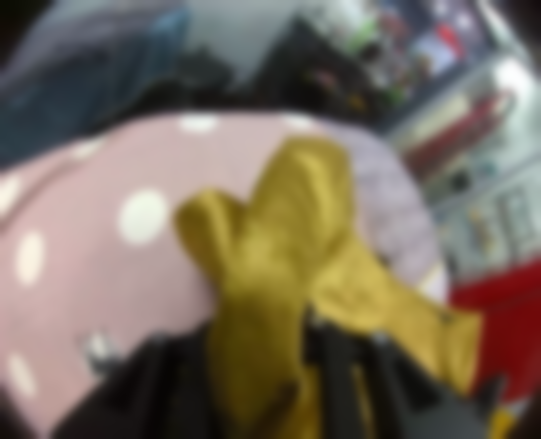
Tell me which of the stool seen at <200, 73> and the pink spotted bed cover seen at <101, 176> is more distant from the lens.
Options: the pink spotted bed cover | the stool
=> the stool
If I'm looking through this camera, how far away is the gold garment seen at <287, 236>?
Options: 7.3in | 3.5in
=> 3.5in
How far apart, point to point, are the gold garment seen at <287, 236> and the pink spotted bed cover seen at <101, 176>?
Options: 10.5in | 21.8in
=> 10.5in
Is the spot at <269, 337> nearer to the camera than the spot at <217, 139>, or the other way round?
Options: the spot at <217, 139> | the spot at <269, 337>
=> the spot at <269, 337>
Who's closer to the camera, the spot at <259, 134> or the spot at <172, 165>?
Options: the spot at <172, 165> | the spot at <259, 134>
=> the spot at <172, 165>
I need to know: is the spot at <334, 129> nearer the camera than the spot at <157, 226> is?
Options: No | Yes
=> No
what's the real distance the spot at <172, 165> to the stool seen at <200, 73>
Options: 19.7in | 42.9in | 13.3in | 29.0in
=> 29.0in
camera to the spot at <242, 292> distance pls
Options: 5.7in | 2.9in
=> 2.9in
